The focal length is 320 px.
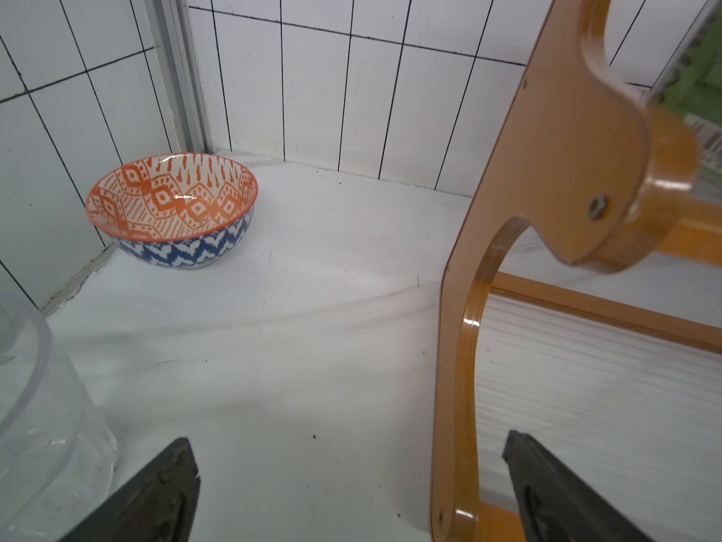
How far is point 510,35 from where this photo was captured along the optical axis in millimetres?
320

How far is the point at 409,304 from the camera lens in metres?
0.257

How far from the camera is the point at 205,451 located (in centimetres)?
16.4

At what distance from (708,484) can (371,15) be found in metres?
0.429

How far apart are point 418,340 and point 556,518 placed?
0.533 ft

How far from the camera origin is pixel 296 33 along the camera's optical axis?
0.341m

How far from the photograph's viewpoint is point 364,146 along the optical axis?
402mm

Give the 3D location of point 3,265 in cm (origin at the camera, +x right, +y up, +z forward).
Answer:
(-27.2, 0.4, 22.5)

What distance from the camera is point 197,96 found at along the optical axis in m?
0.389

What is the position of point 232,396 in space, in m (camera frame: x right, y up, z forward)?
(-0.077, -0.070, 0.186)

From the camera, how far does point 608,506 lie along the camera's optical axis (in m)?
0.069

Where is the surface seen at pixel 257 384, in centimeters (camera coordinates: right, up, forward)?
(-6.4, -6.6, 19.3)

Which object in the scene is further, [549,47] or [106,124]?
[106,124]

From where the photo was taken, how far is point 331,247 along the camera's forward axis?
290 mm

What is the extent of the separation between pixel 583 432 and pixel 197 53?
502 millimetres

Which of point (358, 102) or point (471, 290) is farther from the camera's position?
point (358, 102)

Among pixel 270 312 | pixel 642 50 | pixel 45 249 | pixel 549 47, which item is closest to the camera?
pixel 549 47

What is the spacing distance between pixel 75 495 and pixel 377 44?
40.7cm

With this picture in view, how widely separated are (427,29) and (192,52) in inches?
10.59

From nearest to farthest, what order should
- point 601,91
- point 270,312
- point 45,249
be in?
point 601,91 → point 270,312 → point 45,249

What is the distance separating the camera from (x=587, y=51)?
0.396 ft

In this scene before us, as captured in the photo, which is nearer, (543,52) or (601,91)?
(601,91)

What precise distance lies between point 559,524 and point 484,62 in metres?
0.376
